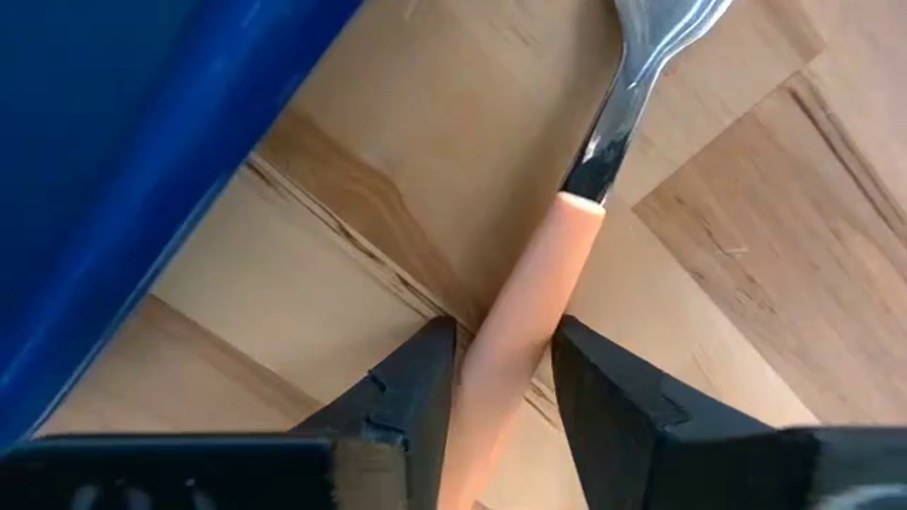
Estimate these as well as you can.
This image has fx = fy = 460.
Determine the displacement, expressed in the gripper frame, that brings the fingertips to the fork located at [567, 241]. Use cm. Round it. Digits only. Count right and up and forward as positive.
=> 1, 3, -1
